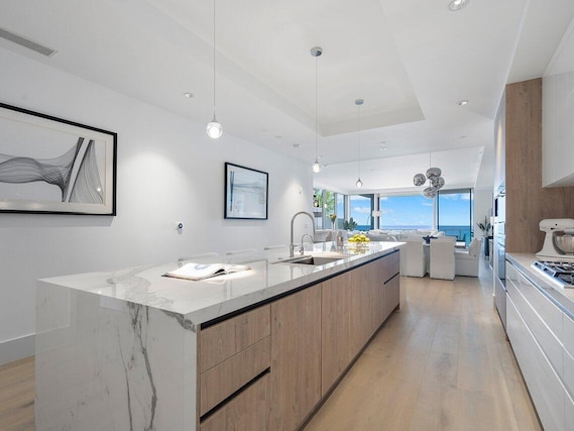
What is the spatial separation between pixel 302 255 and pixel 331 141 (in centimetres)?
301

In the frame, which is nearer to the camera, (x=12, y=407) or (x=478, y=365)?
(x=12, y=407)

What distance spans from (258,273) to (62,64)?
254 centimetres

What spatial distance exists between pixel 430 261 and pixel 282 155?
364 cm

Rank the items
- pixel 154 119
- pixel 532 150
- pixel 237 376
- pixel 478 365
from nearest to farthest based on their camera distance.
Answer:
pixel 237 376 < pixel 478 365 < pixel 532 150 < pixel 154 119

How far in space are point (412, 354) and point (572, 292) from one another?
1572mm

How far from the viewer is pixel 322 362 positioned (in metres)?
1.81

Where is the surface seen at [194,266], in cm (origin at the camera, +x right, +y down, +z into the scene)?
(-51, 28, 167)

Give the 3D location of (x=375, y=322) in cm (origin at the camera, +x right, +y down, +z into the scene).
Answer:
(84, 101, 289)

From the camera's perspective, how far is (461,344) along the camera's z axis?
9.29 ft

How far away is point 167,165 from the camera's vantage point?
3669 mm

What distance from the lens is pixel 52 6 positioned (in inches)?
73.8

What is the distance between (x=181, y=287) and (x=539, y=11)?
2669 millimetres

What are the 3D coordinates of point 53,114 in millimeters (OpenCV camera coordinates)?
(-2046, -885, 2642)

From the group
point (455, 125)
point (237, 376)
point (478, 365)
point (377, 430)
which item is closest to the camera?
point (237, 376)

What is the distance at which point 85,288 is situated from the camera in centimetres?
131

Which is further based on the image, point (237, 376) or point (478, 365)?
point (478, 365)

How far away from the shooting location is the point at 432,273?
6.16 meters

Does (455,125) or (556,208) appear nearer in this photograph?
(556,208)

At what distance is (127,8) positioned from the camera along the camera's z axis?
6.46 ft

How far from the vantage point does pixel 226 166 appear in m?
4.49

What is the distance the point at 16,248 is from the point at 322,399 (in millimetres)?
2594

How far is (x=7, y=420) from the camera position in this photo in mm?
1705
